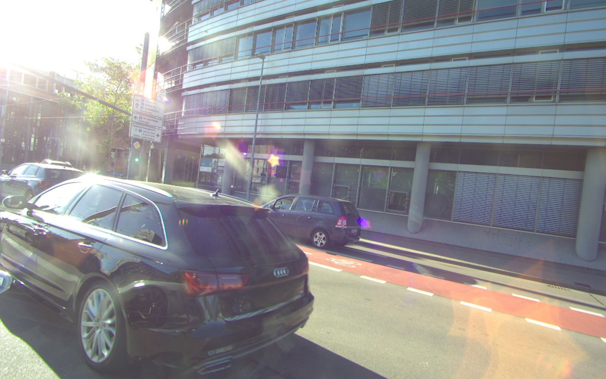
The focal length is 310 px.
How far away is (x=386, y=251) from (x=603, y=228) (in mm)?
8158

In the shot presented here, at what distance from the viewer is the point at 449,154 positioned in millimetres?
14100

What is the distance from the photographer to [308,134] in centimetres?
1644

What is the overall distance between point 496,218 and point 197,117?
18.5 m

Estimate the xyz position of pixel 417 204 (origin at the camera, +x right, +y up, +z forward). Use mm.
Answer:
(5053, -261, 13881)

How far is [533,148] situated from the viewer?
12.4 metres

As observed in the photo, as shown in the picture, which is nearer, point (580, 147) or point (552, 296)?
point (552, 296)

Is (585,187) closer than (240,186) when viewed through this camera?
Yes

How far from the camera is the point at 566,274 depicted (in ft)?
33.5

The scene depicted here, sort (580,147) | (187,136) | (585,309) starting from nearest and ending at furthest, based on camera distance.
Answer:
(585,309) < (580,147) < (187,136)

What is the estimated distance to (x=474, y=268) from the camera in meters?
10.3

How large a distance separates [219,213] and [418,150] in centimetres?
1320

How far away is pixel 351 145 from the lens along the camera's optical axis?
16.4 metres

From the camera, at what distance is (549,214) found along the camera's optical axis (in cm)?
1220

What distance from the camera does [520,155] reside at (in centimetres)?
1285

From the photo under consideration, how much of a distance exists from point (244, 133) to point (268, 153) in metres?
1.83

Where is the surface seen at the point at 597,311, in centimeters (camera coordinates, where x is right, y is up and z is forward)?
(628, -234, 668)

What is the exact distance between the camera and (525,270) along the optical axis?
1030 centimetres

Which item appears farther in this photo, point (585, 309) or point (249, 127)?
point (249, 127)

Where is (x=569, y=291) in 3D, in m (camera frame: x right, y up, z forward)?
(7.20, -2.46, 8.47)

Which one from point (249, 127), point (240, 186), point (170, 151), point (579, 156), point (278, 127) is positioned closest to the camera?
point (579, 156)

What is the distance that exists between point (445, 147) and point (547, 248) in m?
5.47

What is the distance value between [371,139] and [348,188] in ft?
9.84
